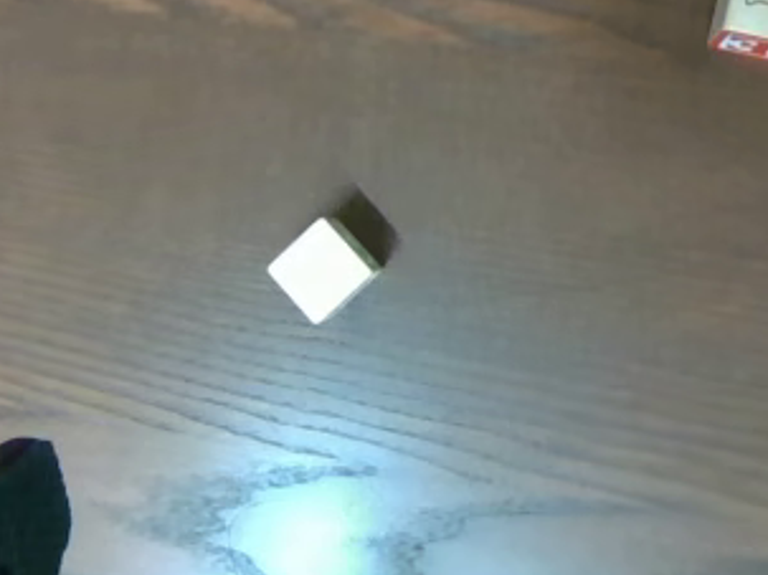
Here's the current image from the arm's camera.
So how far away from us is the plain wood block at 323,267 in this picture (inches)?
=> Roughly 12.6in
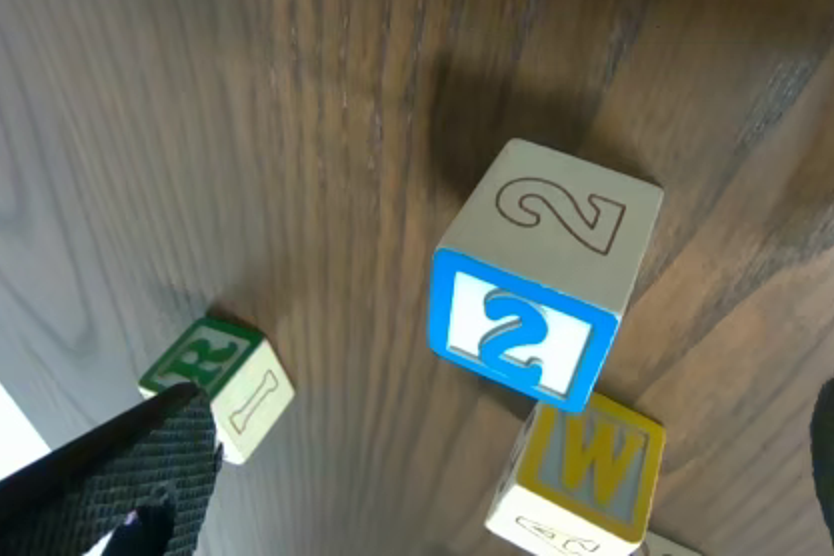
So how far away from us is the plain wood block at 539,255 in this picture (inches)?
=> Roughly 3.8in
